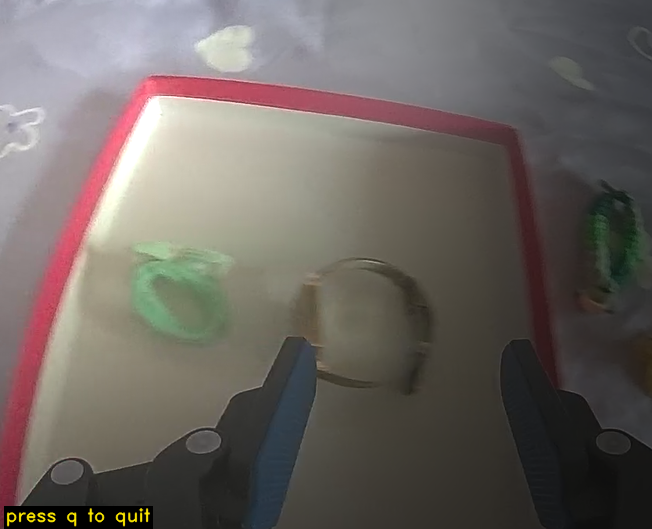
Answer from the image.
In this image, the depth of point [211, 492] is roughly 74 mm.
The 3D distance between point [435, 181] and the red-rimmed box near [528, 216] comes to 54 mm.
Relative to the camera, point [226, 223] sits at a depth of 228 mm.
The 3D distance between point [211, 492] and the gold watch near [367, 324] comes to 142 mm.
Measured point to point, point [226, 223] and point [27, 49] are 187 mm apart.
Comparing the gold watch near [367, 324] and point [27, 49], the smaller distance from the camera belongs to the gold watch near [367, 324].
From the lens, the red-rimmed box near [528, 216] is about 218 mm away.
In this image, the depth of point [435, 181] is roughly 248 mm.
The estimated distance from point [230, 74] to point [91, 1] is 120 mm.
